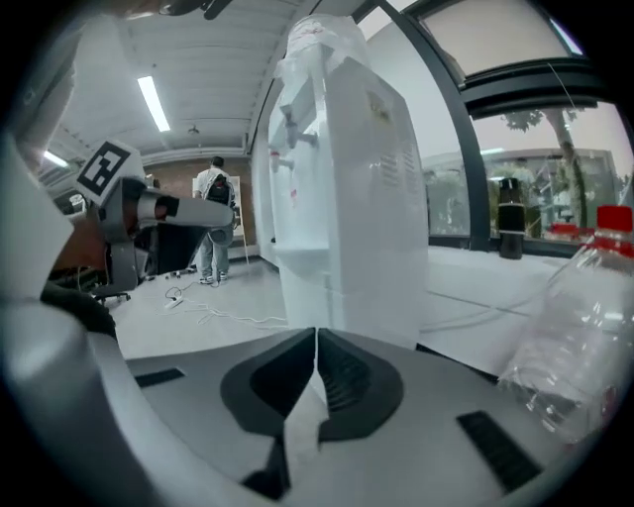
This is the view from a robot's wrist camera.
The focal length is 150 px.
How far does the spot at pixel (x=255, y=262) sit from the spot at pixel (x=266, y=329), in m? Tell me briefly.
About 2.39 metres apart.
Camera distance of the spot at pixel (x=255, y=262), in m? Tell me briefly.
It's about 2.90 metres away.
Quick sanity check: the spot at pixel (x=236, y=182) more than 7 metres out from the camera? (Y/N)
N
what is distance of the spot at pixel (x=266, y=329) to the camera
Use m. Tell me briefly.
Close to 0.75 metres.
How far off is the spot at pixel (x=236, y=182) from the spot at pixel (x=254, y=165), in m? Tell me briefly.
0.56 metres
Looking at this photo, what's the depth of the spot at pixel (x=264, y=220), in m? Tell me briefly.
Maybe 2.54 metres.
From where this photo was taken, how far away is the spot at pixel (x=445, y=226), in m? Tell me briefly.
About 0.61 metres.
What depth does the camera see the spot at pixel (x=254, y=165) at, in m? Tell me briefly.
Maybe 2.77 metres.
